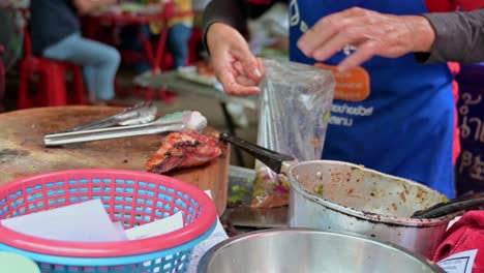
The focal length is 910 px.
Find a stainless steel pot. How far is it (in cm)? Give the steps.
Location: (355, 201)
Edges: (220, 137), (444, 232)
Span in pixels = √((444 − 220)² + (232 − 137)²) = 243 px
Physical span ≈ 31.0 cm
Depth = focal length × physical span / span in pixels = 910 × 31.0 / 243 = 116.1 cm
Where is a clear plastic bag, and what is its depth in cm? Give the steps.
Location: (291, 122)
Edges: (268, 207), (305, 64)
Span in pixels = √((305 − 268)² + (207 − 64)²) = 148 px
Physical span ≈ 21.7 cm
Depth = focal length × physical span / span in pixels = 910 × 21.7 / 148 = 133.4 cm
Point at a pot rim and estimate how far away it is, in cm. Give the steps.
Location: (367, 214)
Edges: (289, 177), (452, 218)
Span in pixels = √((452 − 289)² + (218 − 177)²) = 168 px
Physical span ≈ 19.0 cm
Depth = focal length × physical span / span in pixels = 910 × 19.0 / 168 = 102.9 cm
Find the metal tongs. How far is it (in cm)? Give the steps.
Location: (130, 129)
Edges: (43, 142), (205, 119)
Span in pixels = √((205 − 43)² + (142 − 119)²) = 164 px
Physical span ≈ 24.1 cm
Depth = focal length × physical span / span in pixels = 910 × 24.1 / 164 = 133.7 cm
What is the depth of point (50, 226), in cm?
94.3
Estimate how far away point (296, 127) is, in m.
1.35
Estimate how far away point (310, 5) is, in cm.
156.6
